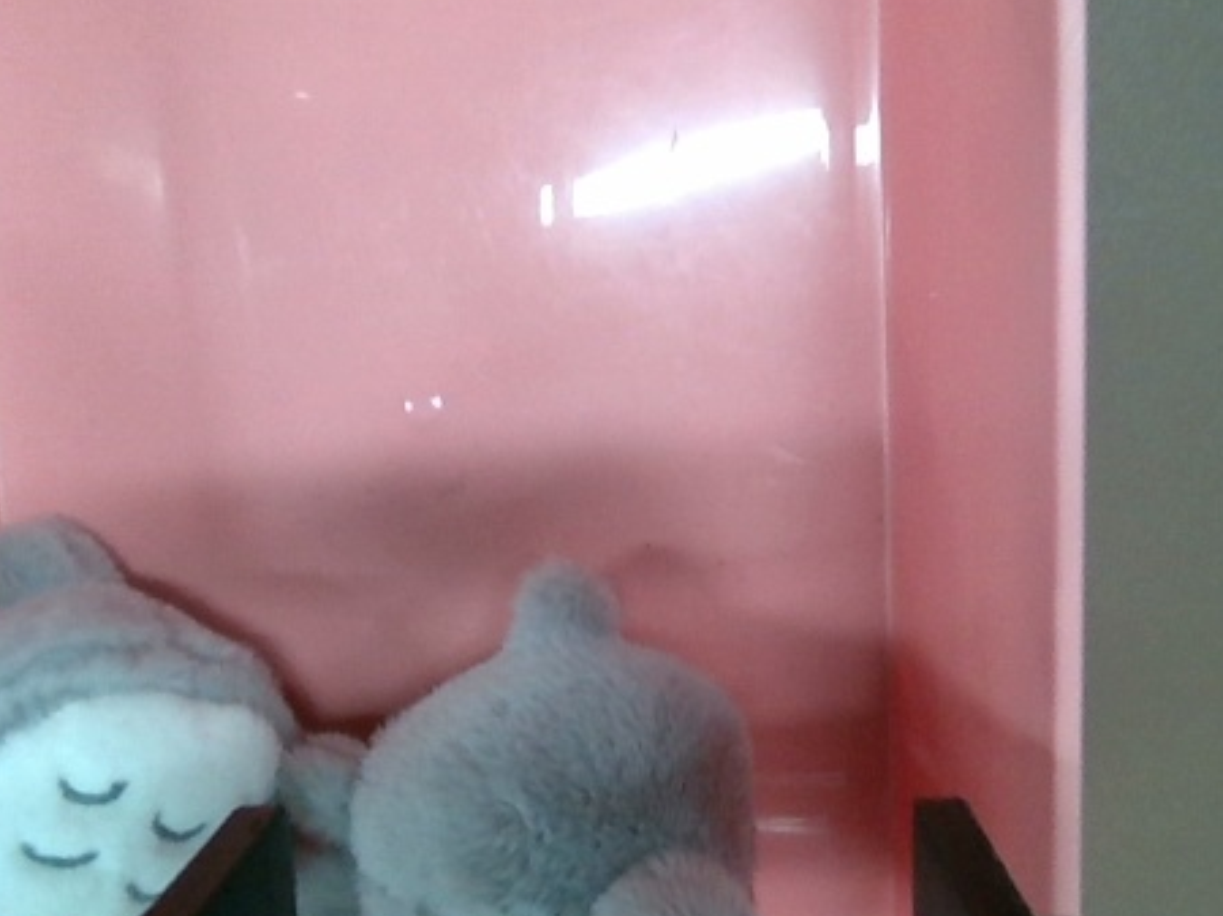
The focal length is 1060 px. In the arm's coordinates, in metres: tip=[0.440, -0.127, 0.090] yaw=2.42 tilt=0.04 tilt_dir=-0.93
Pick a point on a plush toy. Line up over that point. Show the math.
Plush toy: at (547, 822)
Where the gripper would land: (619, 738)
Error right in the image ≈ -0.014 m
Error up in the image ≈ -0.013 m
Image right, in the arm's axes = (cos(yaw), sin(yaw)) = (cos(2.42), sin(2.42)) = (-0.751, 0.661)
Image up, in the arm's axes = (-sin(yaw), cos(yaw)) = (-0.661, -0.751)
Move = error right × image right + error up × image up = -0.014 × (-0.751, 0.661) + (-0.013) × (-0.661, -0.751) = (0.019, 0.001) m
Target = tip + move = (0.440, -0.127) + (0.019, 0.001) = (0.459, -0.126) m
Distance to move = √(0.019² + 0.001²) = 0.019 m
Already lined up (within 0.02 m)? 0.019 < 0.02, so yes
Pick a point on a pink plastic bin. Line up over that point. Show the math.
Pink plastic bin: at (373, 197)
Where the gripper would land: (619, 738)
Error right in the image ≈ -0.060 m
Error up in the image ≈ 0.107 m
Image right, in the arm's axes = (cos(yaw), sin(yaw)) = (cos(2.42), sin(2.42)) = (-0.751, 0.661)
Image up, in the arm's axes = (-sin(yaw), cos(yaw)) = (-0.661, -0.751)
Move = error right × image right + error up × image up = -0.060 × (-0.751, 0.661) + 0.107 × (-0.661, -0.751) = (-0.026, -0.120) m
Target = tip + move = (0.440, -0.127) + (-0.026, -0.120) = (0.414, -0.247) m
Distance to move = √((-0.026)² + (-0.120)²) = 0.123 m
Already lined up (within 0.02 m)? 0.123 ≥ 0.02, so no
